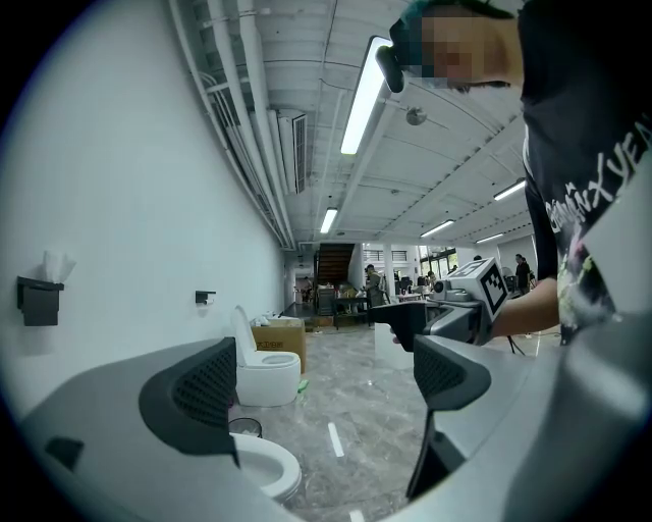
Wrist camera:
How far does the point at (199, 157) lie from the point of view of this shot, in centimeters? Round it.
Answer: 93cm
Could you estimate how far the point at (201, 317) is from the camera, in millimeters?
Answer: 1052mm
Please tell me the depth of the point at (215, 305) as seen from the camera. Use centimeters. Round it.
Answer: 129cm
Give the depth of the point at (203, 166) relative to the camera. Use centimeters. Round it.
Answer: 102cm
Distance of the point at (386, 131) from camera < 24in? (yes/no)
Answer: no
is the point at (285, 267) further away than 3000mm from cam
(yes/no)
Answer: yes
